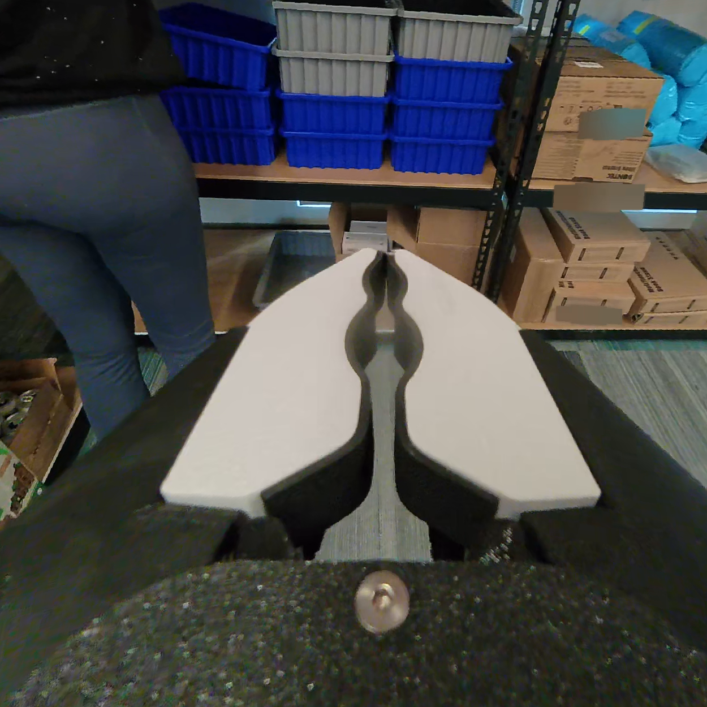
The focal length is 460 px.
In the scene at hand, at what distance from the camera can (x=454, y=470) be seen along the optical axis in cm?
6.9

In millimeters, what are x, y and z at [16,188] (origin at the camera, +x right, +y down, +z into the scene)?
(-424, -216, 591)

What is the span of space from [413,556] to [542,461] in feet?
3.968

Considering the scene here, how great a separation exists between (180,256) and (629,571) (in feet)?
2.623

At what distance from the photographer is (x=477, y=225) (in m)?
1.273

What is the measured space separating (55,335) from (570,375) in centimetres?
190.9

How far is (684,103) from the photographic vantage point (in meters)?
1.141

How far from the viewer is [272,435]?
0.249ft

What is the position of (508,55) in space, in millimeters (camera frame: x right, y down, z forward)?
(389, -745, 1006)

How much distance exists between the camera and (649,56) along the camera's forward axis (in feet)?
3.806

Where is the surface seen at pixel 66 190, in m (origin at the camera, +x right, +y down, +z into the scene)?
(-0.369, -0.218, 0.599)

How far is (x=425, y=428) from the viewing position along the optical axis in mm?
75

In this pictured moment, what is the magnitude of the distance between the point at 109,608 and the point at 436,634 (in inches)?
1.44

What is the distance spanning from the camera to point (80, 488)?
0.231ft

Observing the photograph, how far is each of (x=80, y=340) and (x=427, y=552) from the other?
0.903 meters

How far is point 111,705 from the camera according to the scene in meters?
0.049

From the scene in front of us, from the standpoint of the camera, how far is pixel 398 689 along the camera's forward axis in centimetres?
4.8
